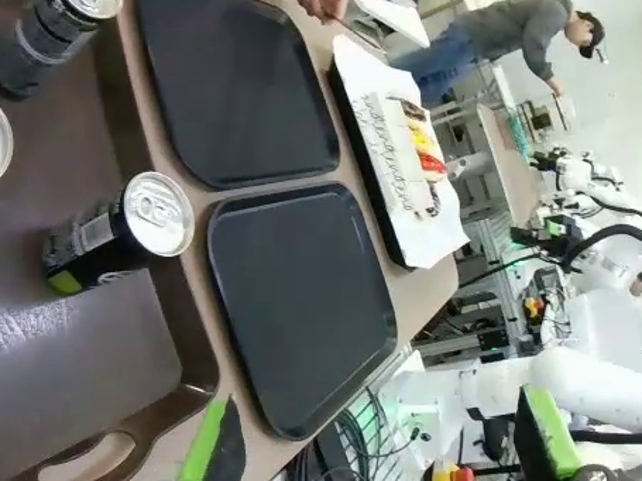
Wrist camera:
**At what distance from the camera does point 191,9 appear?
A. 14.5 inches
B. 21.8 inches
C. 9.7 inches
D. 6.5 inches**
B.

**Which is further off, point 129,58 or point 426,399?
A. point 129,58
B. point 426,399**
B.

**At what distance from the camera does point 260,401 appear?
A. 32.5 inches
B. 55.8 inches
C. 95.9 inches
D. 18.9 inches**
D.

**How much further from the lens than point 177,3 is point 618,114?
A. 241.1 inches
B. 112.7 inches
C. 516.0 inches
D. 52.7 inches**
B.

**depth from camera for point 188,175
A. 8.8 inches
B. 13.1 inches
C. 19.4 inches**
C.

**How far is point 618,114 to point 129,58?
A. 154.3 inches
B. 74.6 inches**
A.

